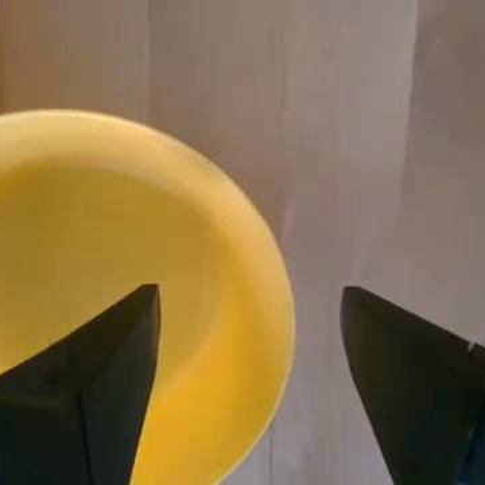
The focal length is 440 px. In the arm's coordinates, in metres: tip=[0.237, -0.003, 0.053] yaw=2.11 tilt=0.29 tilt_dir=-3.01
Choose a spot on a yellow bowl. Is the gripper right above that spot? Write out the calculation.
Yellow bowl: at (55, 208)
Spot straight below the gripper: (220, 278)
Gap right in the picture ≈ -0.059 m
Gap up in the picture ≈ 0.026 m
Picture right, in the arm's axes = (cos(yaw), sin(yaw)) = (cos(2.11), sin(2.11)) = (-0.513, 0.858)
Picture up, in the arm's axes = (-sin(yaw), cos(yaw)) = (-0.858, -0.513)
Move = gap right · picture right + gap up · picture up = -0.059 · (-0.513, 0.858) + 0.026 · (-0.858, -0.513) = (0.008, -0.064) m
Goal = tip + move = (0.237, -0.003) + (0.008, -0.064) = (0.245, -0.067) m
Distance to move = √(0.008² + (-0.064)²) = 0.064 m
Lined up (within 0.02 m)? 0.064 ≥ 0.02, so no
